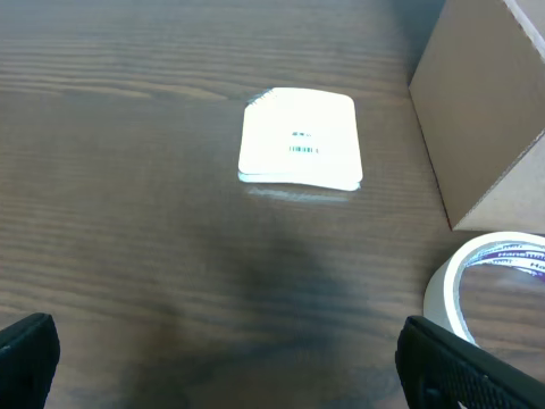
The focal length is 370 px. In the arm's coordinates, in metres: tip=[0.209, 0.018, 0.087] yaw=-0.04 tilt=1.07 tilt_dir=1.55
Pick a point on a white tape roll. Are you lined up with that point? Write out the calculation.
White tape roll: at (525, 251)
Where the gripper would land, going straight down: (227, 394)
Error right in the picture ~ 0.157 m
Error up in the picture ~ 0.065 m
Picture right, in the arm's axes = (cos(yaw), sin(yaw)) = (cos(-0.04), sin(-0.04)) = (0.999, -0.040)
Picture up, in the arm's axes = (-sin(yaw), cos(yaw)) = (0.040, 0.999)
Move = error right * picture right + error up * picture up = 0.157 * (0.999, -0.040) + 0.065 * (0.040, 0.999) = (0.159, 0.059) m
Goal = tip + move = (0.209, 0.018) + (0.159, 0.059) = (0.368, 0.077) m
Distance to move = sqrt(0.159**2 + 0.059**2) = 0.170 m
Lined up (within 0.02 m)? 0.170 >= 0.02, so no
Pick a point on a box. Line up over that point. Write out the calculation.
Box: at (495, 90)
Where the gripper would land, going straight down: (227, 394)
Error right in the picture ~ 0.133 m
Error up in the picture ~ 0.124 m
Picture right, in the arm's axes = (cos(yaw), sin(yaw)) = (cos(-0.04), sin(-0.04)) = (0.999, -0.040)
Picture up, in the arm's axes = (-sin(yaw), cos(yaw)) = (0.040, 0.999)
Move = error right * picture right + error up * picture up = 0.133 * (0.999, -0.040) + 0.124 * (0.040, 0.999) = (0.138, 0.119) m
Goal = tip + move = (0.209, 0.018) + (0.138, 0.119) = (0.347, 0.137) m
Distance to move = sqrt(0.138**2 + 0.119**2) = 0.182 m
Lined up before the move (within 0.02 m)? 0.182 >= 0.02, so no
